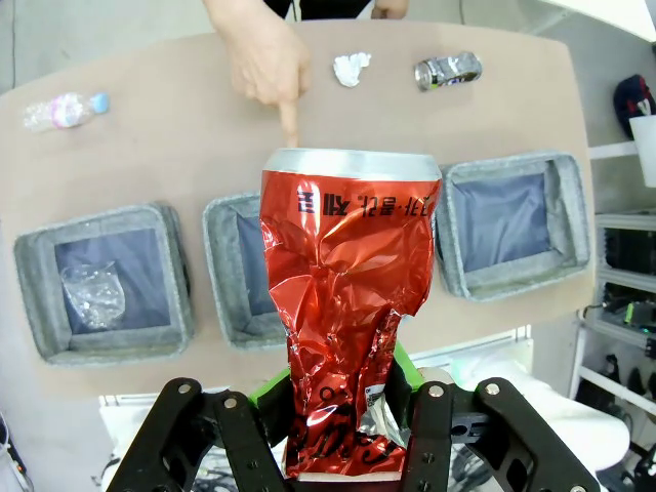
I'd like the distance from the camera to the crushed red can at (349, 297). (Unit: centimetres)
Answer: Close to 9.6 cm.
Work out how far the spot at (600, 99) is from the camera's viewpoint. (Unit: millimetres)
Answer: It's roughly 1550 mm from the lens.
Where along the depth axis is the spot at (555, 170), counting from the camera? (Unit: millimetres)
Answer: Maybe 596 mm.
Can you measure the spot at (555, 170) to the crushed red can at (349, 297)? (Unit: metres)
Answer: 0.670 m
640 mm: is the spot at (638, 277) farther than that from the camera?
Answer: yes
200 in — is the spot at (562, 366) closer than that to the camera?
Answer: yes
